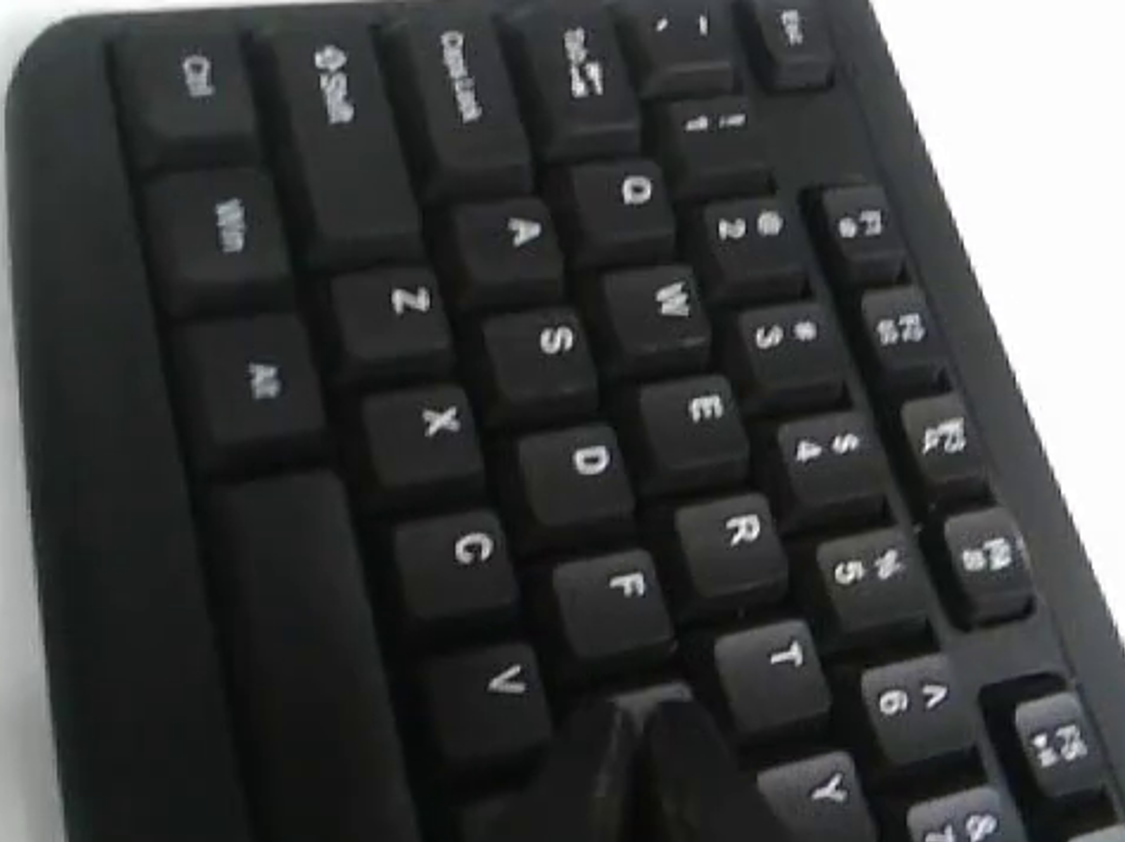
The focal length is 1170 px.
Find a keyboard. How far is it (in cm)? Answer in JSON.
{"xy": [506, 366], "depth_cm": 16.4}
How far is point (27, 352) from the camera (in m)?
0.16
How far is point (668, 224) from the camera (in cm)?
17.8
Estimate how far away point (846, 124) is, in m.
0.20
